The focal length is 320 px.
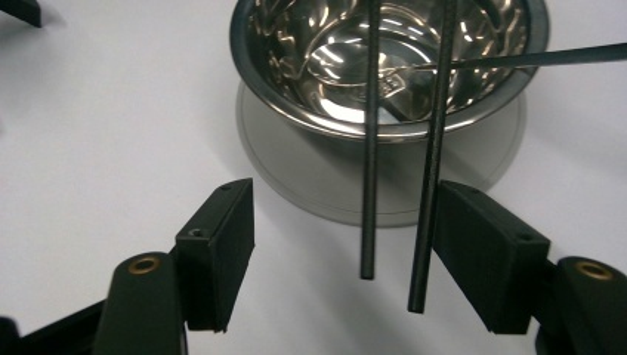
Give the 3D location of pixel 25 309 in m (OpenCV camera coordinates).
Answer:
(-0.136, 0.062, 0.151)

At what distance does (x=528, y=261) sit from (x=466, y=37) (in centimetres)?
14.0

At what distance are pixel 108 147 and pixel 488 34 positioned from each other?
21.4 centimetres

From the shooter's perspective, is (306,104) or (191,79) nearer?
(306,104)

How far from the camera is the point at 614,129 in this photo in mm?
163

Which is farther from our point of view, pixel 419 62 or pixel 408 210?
pixel 419 62

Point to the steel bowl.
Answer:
[385, 67]

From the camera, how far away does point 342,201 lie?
15.5cm

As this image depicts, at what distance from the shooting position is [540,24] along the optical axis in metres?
0.131

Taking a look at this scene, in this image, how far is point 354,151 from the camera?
0.165m

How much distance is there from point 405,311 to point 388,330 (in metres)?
0.011

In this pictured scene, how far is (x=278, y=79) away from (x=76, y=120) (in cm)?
13.7

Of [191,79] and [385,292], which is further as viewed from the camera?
[191,79]

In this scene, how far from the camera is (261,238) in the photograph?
0.510 feet

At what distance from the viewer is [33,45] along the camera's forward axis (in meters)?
0.235

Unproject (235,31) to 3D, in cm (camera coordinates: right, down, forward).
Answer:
(-3.5, -6.7, 14.7)

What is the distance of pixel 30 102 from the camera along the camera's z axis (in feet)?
0.689

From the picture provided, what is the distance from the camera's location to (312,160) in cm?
16.6
